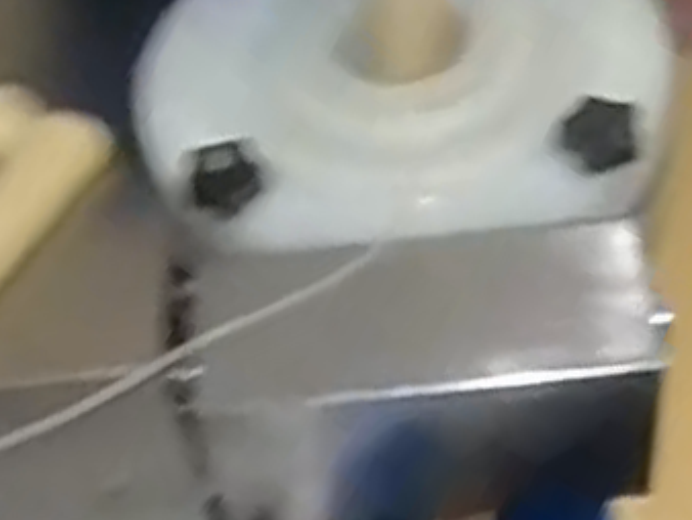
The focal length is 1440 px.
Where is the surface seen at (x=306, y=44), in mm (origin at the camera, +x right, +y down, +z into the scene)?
(-20, -109, 730)

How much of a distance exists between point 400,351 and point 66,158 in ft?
0.656

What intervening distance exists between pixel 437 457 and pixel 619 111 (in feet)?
0.595

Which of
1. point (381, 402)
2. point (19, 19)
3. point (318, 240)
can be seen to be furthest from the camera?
point (19, 19)

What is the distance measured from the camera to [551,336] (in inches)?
24.97

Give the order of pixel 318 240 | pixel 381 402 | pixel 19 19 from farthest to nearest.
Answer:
pixel 19 19
pixel 318 240
pixel 381 402

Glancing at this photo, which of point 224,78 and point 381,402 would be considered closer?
point 381,402

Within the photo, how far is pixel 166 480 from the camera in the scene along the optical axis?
688 millimetres

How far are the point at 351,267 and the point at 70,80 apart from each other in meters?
0.307

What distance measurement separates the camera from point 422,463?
66.1 cm

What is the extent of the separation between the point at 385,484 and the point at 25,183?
229 millimetres

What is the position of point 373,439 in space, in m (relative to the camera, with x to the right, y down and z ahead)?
(0.012, 0.080, 0.648)

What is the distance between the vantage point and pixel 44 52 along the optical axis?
0.863 metres

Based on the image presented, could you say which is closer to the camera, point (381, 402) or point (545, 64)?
point (381, 402)

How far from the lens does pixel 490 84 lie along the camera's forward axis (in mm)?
707

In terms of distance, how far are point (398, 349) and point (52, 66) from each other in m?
0.342

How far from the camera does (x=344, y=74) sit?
2.350 ft

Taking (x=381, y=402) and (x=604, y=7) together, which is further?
(x=604, y=7)

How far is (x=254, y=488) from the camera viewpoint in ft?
2.207

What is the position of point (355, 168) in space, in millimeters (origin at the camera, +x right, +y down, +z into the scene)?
(4, -43, 673)

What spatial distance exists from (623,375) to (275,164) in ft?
0.645

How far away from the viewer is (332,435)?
0.652m

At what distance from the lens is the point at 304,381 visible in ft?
2.111
